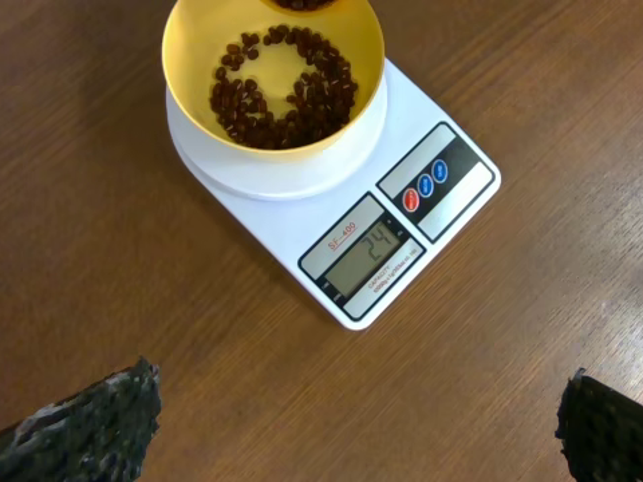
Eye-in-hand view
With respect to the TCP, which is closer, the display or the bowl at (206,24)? That would be the display.
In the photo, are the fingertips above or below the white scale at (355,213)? The fingertips appear below the white scale at (355,213) in the photo.
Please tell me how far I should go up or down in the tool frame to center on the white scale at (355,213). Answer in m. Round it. It's 0.04 metres down.
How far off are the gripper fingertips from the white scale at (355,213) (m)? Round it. 0.20 metres.
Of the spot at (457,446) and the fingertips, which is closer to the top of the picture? The fingertips are nearer the top of the picture than the spot at (457,446).
